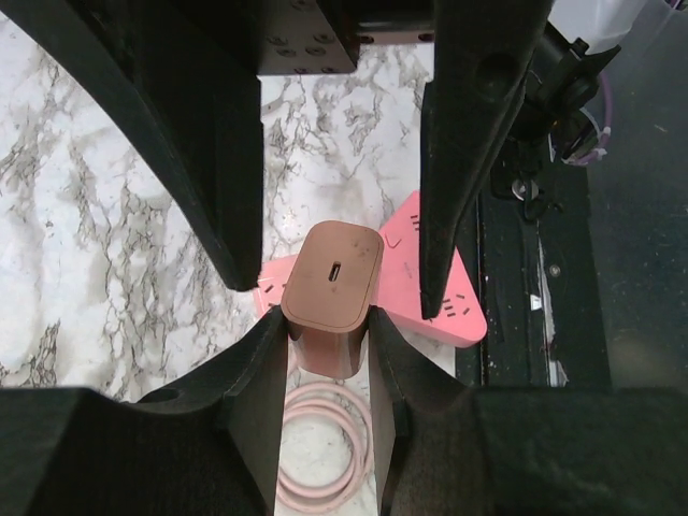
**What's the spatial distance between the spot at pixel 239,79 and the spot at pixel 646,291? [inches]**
about 18.8 inches

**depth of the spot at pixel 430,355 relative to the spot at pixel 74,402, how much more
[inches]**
about 14.7 inches

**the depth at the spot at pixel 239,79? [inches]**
about 5.4 inches

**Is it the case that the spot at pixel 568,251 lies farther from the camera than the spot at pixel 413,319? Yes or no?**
yes

